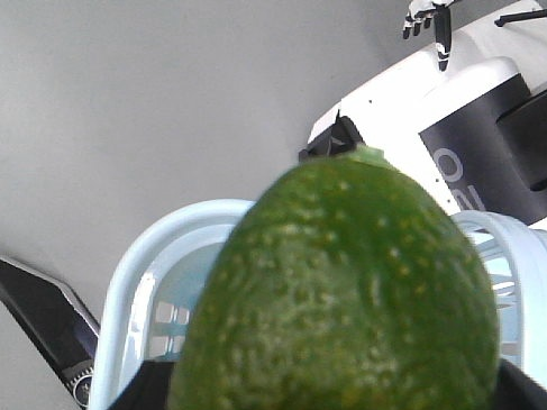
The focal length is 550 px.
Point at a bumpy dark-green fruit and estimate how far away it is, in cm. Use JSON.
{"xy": [335, 348], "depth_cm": 8.0}
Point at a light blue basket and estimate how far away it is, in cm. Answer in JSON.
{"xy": [134, 321], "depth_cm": 25.7}
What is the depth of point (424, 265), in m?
0.090
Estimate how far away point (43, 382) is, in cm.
82.3
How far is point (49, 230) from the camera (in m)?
1.036
